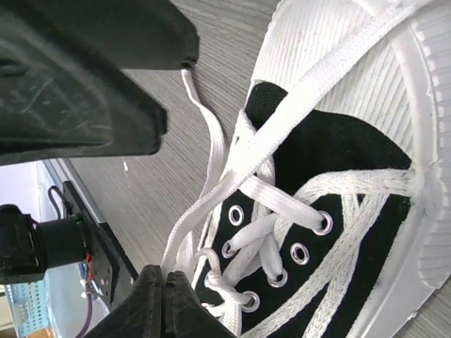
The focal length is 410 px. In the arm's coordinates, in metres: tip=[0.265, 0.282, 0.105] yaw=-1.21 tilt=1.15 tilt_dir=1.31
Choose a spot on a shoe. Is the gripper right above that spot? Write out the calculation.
Shoe: at (342, 206)
Spot straight below the gripper: (238, 257)
Gap right in the image ≈ 0.034 m
Gap up in the image ≈ 0.027 m
Image right, in the arm's axes = (cos(yaw), sin(yaw)) = (cos(-1.21), sin(-1.21)) = (0.353, -0.936)
Image up, in the arm's axes = (-sin(yaw), cos(yaw)) = (0.936, 0.353)
Move = gap right × image right + gap up × image up = 0.034 × (0.353, -0.936) + 0.027 × (0.936, 0.353) = (0.037, -0.022) m
New position = tip + move = (0.265, 0.282) + (0.037, -0.022) = (0.302, 0.260) m
Length of the move = √(0.037² + (-0.022)²) = 0.043 m
Lined up (within 0.02 m)? 0.043 ≥ 0.02, so no
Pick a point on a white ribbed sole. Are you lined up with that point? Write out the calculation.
White ribbed sole: at (427, 88)
Spot straight below the gripper: (238, 257)
Gap right in the image ≈ 0.052 m
Gap up in the image ≈ 0.065 m
Image right, in the arm's axes = (cos(yaw), sin(yaw)) = (cos(-1.21), sin(-1.21)) = (0.353, -0.936)
Image up, in the arm's axes = (-sin(yaw), cos(yaw)) = (0.936, 0.353)
Move = gap right × image right + gap up × image up = 0.052 × (0.353, -0.936) + 0.065 × (0.936, 0.353) = (0.079, -0.026) m
New position = tip + move = (0.265, 0.282) + (0.079, -0.026) = (0.344, 0.256) m
Length of the move = √(0.079² + (-0.026)²) = 0.083 m
Lined up (within 0.02 m)? 0.083 ≥ 0.02, so no
